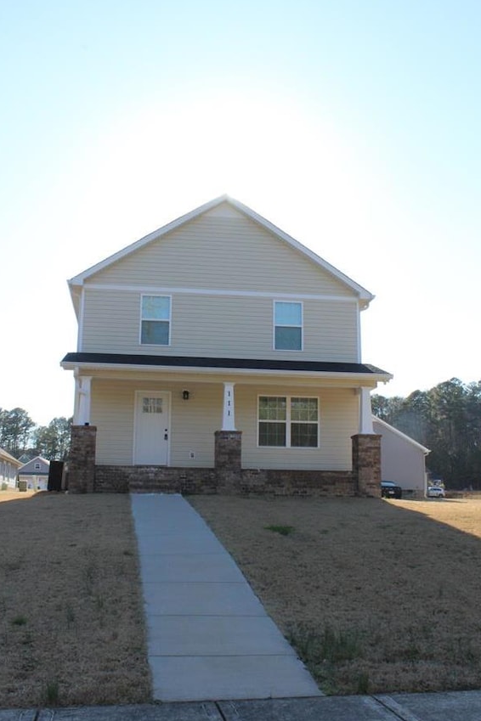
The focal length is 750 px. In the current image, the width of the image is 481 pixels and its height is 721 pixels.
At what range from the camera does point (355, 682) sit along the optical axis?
573 cm

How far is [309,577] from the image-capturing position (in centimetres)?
873

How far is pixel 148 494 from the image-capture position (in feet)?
57.6

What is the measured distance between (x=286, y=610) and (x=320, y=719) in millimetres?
2581

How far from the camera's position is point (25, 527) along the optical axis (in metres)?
11.8

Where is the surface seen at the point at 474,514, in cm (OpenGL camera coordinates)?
(449, -295, -1431)

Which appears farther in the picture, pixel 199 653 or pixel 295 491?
pixel 295 491

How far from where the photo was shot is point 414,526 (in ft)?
40.1

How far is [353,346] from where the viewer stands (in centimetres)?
2113

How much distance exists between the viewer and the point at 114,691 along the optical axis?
17.5 feet

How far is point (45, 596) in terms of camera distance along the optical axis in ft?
25.0

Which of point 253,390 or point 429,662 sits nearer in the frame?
point 429,662

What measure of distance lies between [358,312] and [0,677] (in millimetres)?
17132

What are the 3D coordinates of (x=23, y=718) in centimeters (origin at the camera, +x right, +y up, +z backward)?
(-142, -234, -486)

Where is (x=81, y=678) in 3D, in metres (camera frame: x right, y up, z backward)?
(-1.19, -2.38, -5.56)

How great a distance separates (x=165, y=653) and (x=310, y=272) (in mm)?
16240

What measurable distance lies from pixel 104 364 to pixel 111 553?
930 cm

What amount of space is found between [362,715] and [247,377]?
14.4 m

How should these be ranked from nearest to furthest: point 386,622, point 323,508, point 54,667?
point 54,667 < point 386,622 < point 323,508

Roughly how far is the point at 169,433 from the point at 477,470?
65144 mm

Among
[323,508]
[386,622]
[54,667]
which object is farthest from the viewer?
[323,508]

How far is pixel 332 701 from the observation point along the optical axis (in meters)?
5.36

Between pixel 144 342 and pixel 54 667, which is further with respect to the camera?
pixel 144 342
